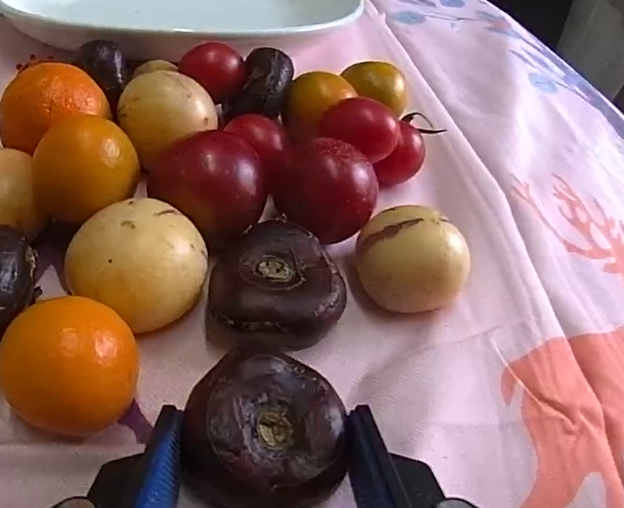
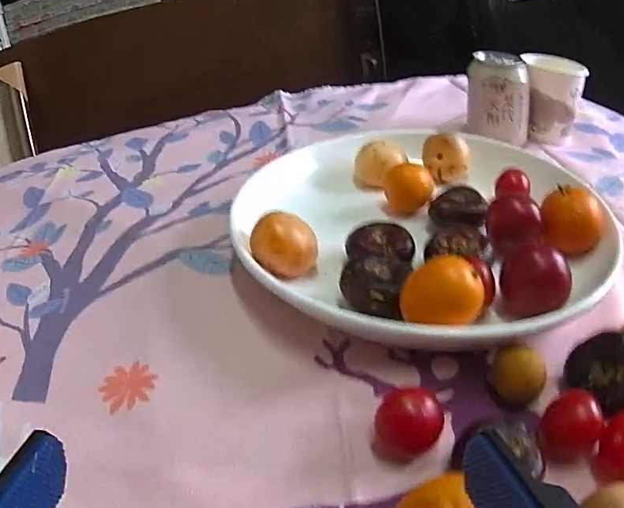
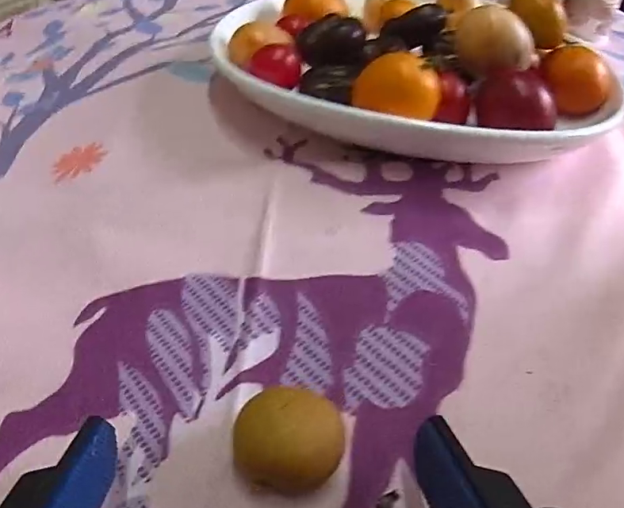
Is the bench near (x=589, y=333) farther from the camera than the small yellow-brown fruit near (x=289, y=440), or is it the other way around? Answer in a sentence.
The bench is more distant.
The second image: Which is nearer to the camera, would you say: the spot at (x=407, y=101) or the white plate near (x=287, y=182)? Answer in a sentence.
The white plate near (x=287, y=182) is closest.
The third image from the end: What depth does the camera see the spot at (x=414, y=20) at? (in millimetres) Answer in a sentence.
It's about 403 millimeters away.
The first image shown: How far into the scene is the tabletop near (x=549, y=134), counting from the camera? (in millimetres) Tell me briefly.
307 millimeters, roughly.
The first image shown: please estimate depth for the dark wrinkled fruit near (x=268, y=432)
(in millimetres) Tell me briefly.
Looks like 107 millimeters.
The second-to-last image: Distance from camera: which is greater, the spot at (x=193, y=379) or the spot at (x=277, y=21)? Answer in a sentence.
It would be the spot at (x=277, y=21).
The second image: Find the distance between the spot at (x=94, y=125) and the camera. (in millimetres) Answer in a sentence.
The depth is 1069 millimeters.
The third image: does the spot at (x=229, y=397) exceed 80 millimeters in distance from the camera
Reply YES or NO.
YES
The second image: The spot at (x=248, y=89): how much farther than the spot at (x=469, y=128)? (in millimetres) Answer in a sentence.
I'd say 659 millimeters.
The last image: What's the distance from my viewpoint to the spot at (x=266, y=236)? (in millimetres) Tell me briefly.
Close to 191 millimeters.
